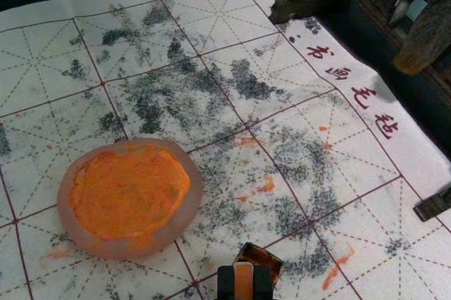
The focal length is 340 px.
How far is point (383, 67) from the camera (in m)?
0.358
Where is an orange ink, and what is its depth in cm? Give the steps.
Position in the image: (126, 196)
Endpoints: (94, 235), (157, 147)
Size in the image = √((157 - 94)² + (235 - 147)²) = 108 px
Physical size ≈ 7.9 cm
Depth = focal length × physical size / size in the image = 340 × 7.9 / 108 = 24.9 cm
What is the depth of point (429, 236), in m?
0.269
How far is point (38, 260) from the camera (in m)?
0.235
